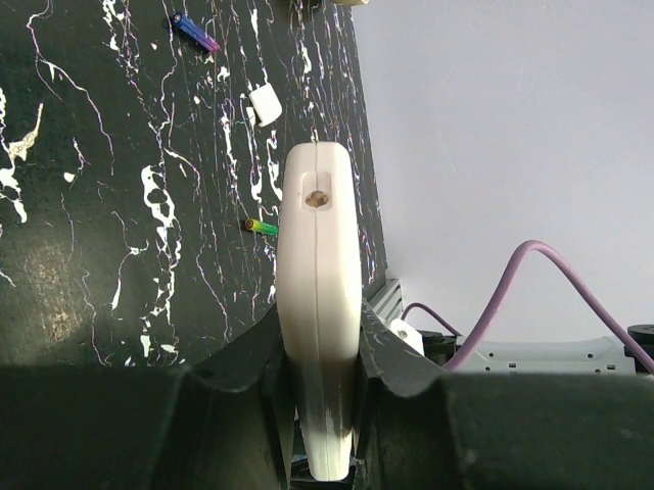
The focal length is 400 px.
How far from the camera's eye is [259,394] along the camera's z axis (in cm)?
6.3

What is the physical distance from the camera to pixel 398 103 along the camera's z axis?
80.5 cm

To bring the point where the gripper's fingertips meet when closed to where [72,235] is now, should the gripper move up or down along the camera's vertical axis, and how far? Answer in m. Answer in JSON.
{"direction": "up", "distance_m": 0.027}

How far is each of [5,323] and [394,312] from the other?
2.351ft

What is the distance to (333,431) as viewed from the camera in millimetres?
102

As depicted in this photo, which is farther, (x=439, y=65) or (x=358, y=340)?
(x=439, y=65)

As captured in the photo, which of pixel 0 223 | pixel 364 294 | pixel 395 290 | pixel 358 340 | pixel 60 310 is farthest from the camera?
pixel 395 290

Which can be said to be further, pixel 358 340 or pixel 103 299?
pixel 103 299

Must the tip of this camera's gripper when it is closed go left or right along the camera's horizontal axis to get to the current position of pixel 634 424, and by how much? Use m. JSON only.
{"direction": "right", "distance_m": 0.026}

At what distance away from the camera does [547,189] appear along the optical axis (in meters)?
0.74

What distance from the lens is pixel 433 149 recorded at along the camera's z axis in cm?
79.9

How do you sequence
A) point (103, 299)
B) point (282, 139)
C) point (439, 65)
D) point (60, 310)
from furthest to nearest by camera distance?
1. point (439, 65)
2. point (282, 139)
3. point (103, 299)
4. point (60, 310)

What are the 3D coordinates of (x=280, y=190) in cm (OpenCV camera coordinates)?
(-5.2, -6.4, 43.6)

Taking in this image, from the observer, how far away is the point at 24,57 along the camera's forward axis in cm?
20.2

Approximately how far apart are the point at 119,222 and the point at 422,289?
720 millimetres

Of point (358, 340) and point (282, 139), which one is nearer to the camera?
point (358, 340)

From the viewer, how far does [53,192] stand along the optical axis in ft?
0.69

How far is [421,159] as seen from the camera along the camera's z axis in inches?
31.94

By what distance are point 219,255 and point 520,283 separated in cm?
66.9

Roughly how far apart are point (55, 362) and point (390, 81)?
2.511 feet

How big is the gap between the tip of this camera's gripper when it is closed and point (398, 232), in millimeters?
731

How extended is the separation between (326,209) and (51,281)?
7.47 inches

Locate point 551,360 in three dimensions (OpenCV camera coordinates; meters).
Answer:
(0.265, 0.134, 0.470)

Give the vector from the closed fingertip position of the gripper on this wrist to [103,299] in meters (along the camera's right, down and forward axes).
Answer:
(-0.129, 0.010, 0.082)

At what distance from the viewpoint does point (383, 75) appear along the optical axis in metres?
0.80

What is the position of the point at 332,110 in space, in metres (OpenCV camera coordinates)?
(0.006, -0.211, 0.606)

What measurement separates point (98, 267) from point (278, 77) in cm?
31.5
